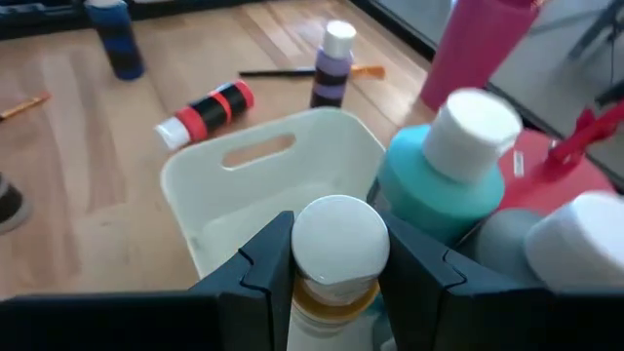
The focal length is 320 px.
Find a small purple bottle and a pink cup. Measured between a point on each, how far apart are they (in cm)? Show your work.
Small purple bottle: at (334, 57), depth ≈ 28.1 cm
Pink cup: at (488, 25), depth ≈ 29.5 cm
Gap in the image plane ≈ 15.0 cm
Depth gap = 29.5 − 28.1 = 1.4 cm
Total distance = √(gap in the image plane² + depth gap²) = √(15.0² + 1.4²) = 15.1 cm
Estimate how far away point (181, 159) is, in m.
0.190
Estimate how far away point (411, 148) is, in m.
0.129
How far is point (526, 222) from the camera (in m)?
0.108
